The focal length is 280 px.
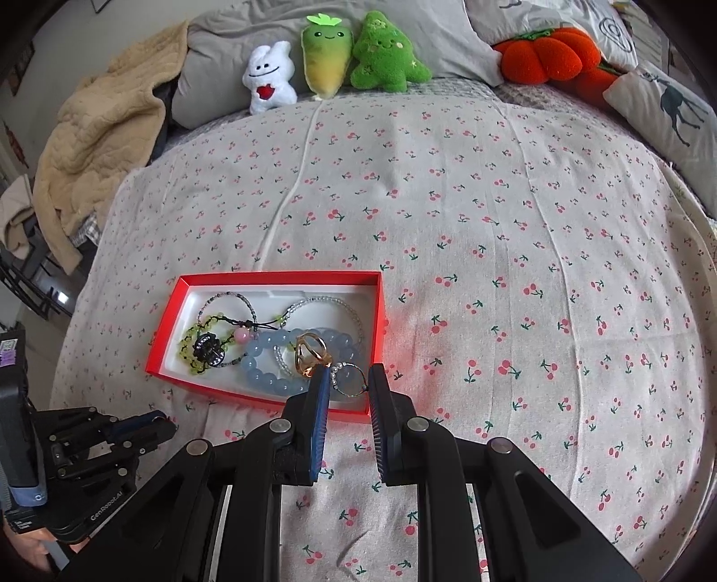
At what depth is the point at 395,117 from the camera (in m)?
0.32

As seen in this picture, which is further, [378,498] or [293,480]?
[378,498]

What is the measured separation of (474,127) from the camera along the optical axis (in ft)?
0.97

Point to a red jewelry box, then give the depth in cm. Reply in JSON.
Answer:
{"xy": [379, 314], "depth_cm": 17.1}

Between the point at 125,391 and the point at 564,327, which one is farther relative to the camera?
the point at 125,391

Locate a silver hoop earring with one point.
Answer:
[350,379]

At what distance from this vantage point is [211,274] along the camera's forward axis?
0.695 feet

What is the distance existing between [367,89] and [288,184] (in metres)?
0.35

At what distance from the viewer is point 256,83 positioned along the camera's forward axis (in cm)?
44.5

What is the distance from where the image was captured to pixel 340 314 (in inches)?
7.62

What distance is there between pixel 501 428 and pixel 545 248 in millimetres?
174

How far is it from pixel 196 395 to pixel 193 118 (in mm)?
834

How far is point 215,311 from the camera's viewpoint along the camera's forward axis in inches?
8.33

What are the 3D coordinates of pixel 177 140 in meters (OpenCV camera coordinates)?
(-0.582, -0.544, 0.664)

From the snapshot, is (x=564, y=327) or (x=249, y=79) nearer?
(x=564, y=327)

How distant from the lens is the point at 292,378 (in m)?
0.17

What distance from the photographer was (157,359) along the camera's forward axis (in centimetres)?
18.6

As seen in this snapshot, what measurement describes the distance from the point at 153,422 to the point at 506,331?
0.29 meters

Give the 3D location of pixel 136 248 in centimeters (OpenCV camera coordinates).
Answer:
(-38.2, -9.7, 37.4)

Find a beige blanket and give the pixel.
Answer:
(99, 148)
